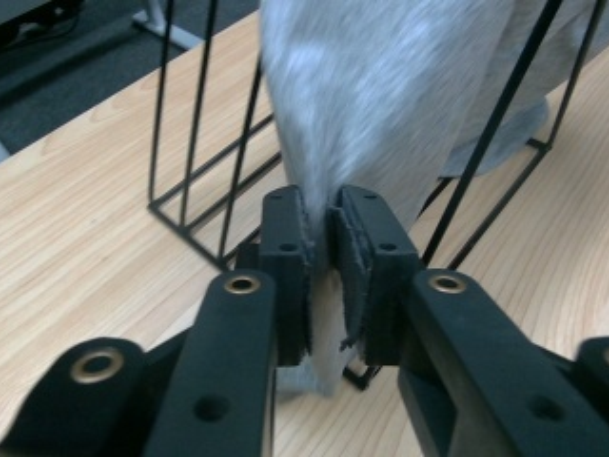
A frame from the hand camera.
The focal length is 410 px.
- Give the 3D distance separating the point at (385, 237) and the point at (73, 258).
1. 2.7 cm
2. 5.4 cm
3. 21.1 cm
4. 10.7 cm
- 3
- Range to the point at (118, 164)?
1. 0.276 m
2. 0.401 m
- 1
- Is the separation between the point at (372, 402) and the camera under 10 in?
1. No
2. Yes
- 2
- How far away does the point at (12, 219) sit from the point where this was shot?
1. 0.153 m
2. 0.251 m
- 2
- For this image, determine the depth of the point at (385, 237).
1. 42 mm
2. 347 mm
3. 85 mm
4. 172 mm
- 3
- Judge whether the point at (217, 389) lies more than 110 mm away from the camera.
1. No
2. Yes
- 1
